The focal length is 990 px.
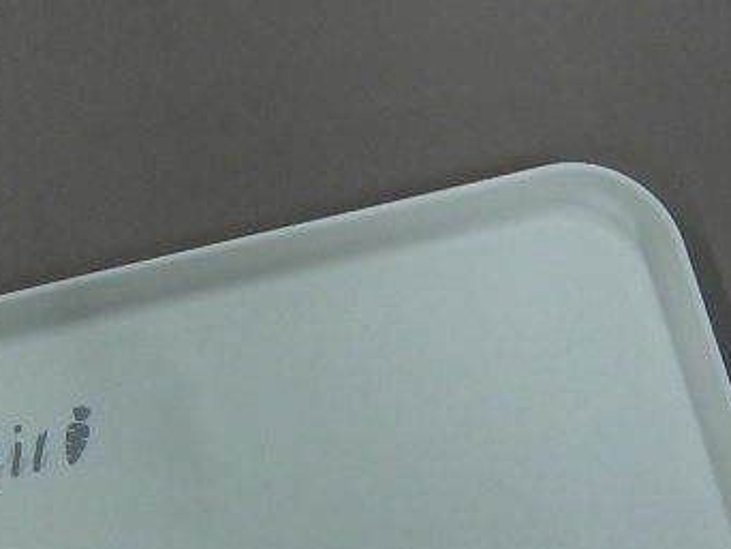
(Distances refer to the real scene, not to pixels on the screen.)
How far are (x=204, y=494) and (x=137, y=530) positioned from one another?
22mm

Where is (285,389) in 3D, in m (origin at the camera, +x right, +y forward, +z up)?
(-0.025, 0.309, -0.035)

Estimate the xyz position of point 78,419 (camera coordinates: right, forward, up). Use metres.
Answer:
(-0.087, 0.308, -0.044)

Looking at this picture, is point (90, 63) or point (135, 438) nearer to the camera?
point (135, 438)

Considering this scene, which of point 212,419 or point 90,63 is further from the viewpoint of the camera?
point 90,63

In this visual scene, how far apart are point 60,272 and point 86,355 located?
0.093 ft

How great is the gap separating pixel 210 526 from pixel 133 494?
0.025 metres

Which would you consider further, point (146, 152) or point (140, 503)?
point (146, 152)

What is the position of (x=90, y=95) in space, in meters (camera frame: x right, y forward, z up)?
(-0.091, 0.329, 0.059)

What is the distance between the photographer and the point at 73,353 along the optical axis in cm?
31.2

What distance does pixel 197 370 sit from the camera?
31.1cm

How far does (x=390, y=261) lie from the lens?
31.7cm

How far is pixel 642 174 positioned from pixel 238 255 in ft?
0.438

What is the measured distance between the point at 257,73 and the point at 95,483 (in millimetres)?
140

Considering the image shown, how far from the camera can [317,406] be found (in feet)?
1.012

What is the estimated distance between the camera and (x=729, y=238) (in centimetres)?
31.8

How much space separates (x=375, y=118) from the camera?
0.327 meters

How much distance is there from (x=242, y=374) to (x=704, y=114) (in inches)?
6.82

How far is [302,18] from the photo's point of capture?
1.094ft

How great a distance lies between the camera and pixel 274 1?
1.098ft

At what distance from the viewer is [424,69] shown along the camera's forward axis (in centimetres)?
33.0
